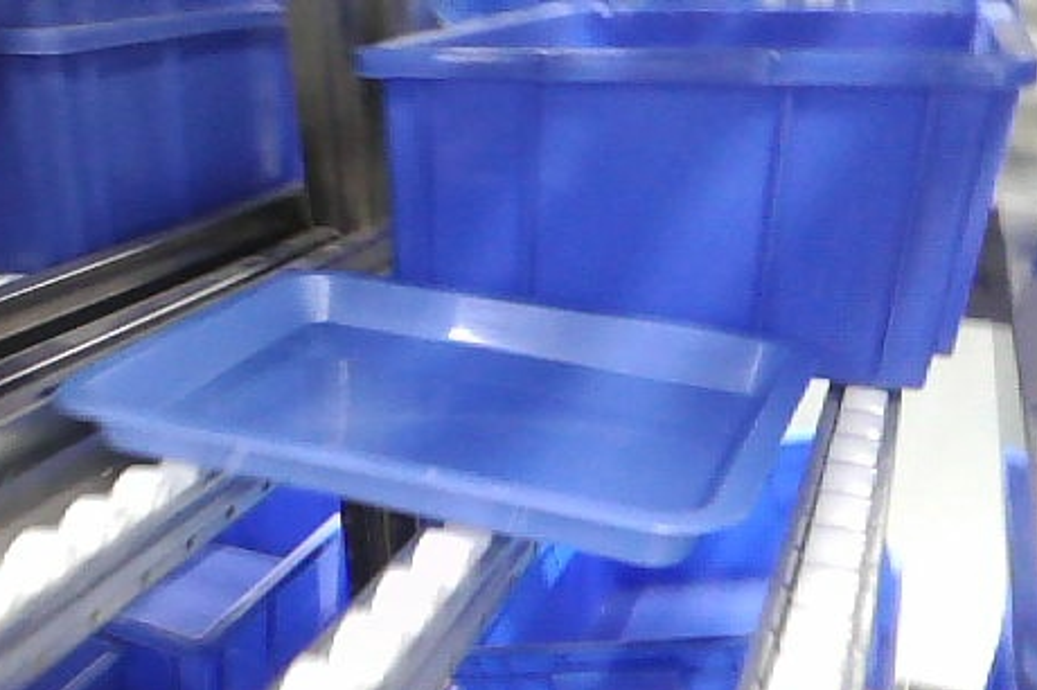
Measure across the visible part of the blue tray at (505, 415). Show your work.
Real span ~ 32.2 cm
Edges: (128, 345), (769, 464)
Span in the image = sqrt((769 - 128)**2 + (464 - 345)**2) = 652 px
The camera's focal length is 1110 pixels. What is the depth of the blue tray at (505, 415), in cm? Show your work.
Distance = focal length * real span / span in the image = 1110 * 32.2 / 652 = 54.8 cm
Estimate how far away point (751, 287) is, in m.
0.604
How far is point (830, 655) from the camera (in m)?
0.389
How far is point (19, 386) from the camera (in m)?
0.570
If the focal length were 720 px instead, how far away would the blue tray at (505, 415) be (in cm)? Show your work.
Distance = focal length * real span / span in the image = 720 * 32.2 / 652 = 35.6 cm
